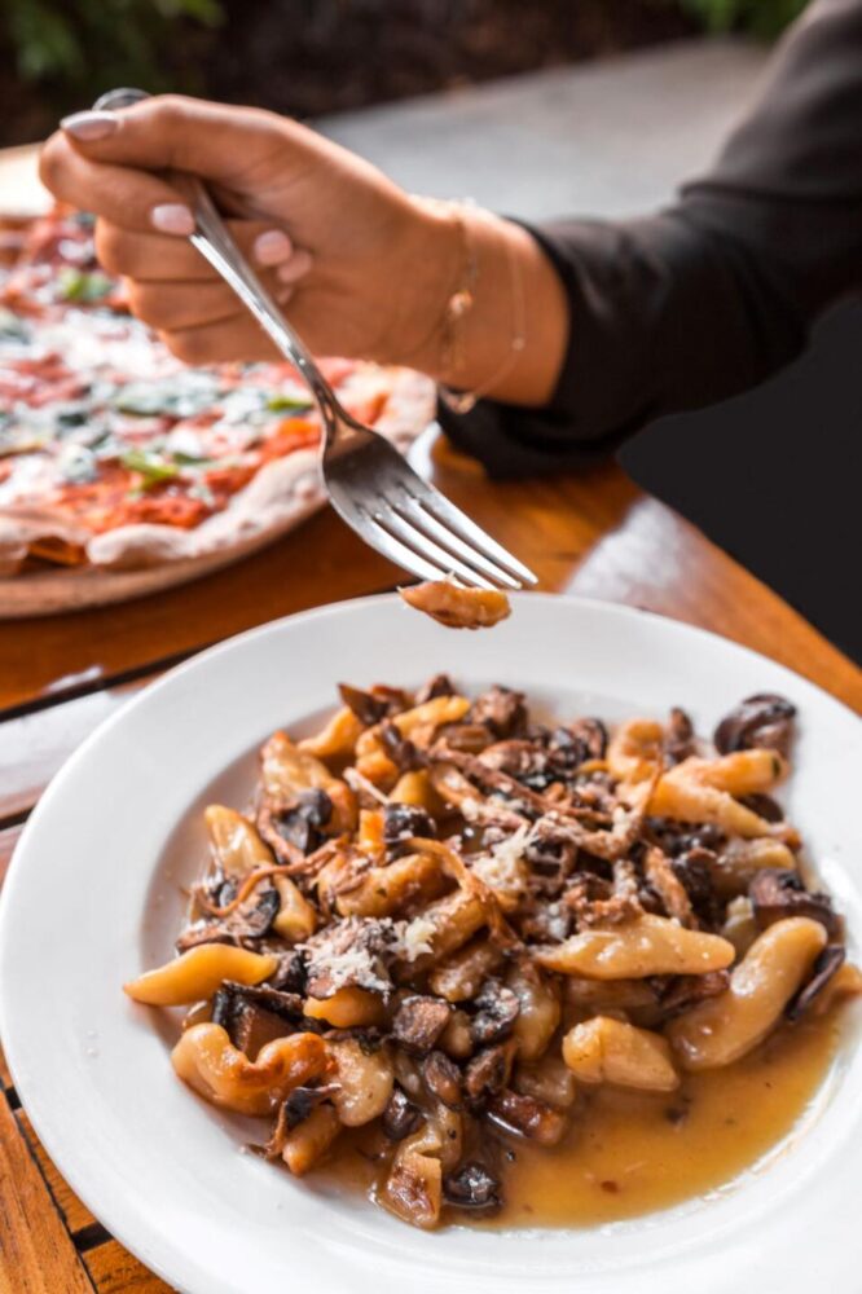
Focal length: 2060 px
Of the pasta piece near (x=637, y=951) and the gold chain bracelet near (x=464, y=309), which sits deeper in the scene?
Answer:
The gold chain bracelet lies farther out.
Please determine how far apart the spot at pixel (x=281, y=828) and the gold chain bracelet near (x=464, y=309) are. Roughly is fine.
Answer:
Straight line: 21 centimetres.
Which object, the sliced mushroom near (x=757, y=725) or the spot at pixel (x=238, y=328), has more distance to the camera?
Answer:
The spot at pixel (x=238, y=328), I'd say.
